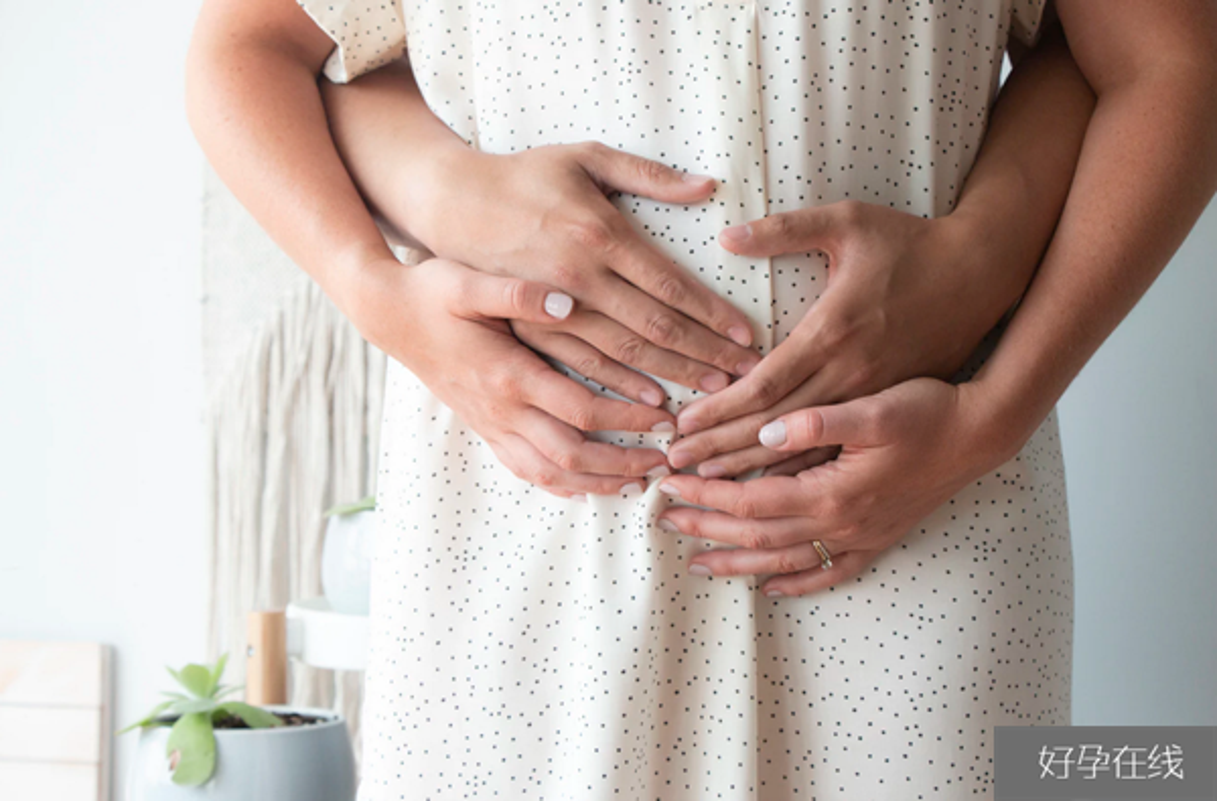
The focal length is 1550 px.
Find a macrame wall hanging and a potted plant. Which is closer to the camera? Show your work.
Macrame wall hanging: pixel (276, 434), depth ~ 125.6 cm
Potted plant: pixel (347, 556), depth ~ 96.7 cm
Comparison: 96.7 < 125.6
Answer: potted plant
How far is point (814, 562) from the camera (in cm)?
53.2
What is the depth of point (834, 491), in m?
0.514
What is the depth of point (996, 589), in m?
0.534
